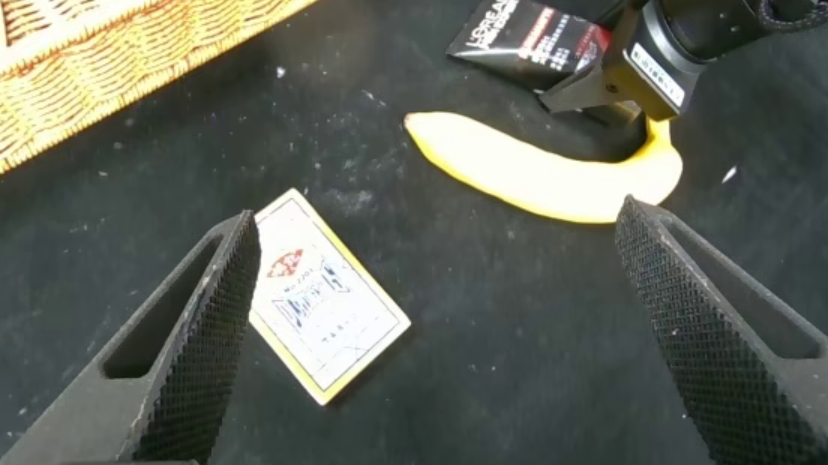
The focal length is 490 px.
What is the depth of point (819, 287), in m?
0.331
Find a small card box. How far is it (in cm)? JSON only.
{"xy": [326, 314], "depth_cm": 24.4}
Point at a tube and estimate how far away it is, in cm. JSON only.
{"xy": [521, 36], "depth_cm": 31.5}
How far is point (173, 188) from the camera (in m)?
0.262
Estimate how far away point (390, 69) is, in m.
0.311
